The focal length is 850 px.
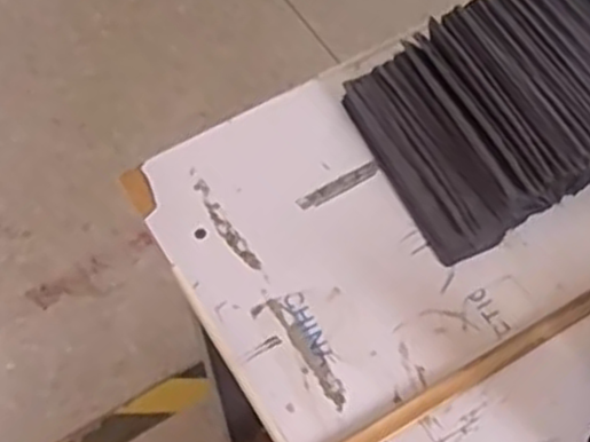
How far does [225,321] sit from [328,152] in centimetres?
14.6

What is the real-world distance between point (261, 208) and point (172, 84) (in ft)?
3.623

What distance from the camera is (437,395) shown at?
0.515 m

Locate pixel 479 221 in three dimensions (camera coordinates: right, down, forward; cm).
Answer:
(12.3, 0.0, 56.2)

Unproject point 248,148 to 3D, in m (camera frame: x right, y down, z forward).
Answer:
(-0.033, -0.052, 0.609)

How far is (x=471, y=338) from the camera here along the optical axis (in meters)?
0.536

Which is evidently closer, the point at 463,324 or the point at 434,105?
the point at 463,324

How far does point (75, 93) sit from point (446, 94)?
1.190m

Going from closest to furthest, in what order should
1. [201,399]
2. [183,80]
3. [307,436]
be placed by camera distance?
1. [307,436]
2. [201,399]
3. [183,80]

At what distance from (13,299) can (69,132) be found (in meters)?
0.355

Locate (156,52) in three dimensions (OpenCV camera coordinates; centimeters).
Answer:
(-27.0, -33.0, 167.1)

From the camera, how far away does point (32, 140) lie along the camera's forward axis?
62.99 inches

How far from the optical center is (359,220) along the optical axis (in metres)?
0.582

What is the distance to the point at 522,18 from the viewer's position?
608mm

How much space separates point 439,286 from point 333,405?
0.351 feet

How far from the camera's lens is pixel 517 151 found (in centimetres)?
56.1

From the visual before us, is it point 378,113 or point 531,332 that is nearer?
point 531,332

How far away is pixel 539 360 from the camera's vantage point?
1.728ft

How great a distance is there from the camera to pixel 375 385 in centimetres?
52.2

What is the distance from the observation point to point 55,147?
159.3 centimetres

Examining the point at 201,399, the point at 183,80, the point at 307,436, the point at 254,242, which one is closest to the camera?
the point at 307,436

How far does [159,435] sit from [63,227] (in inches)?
16.23

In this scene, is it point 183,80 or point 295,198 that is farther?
point 183,80
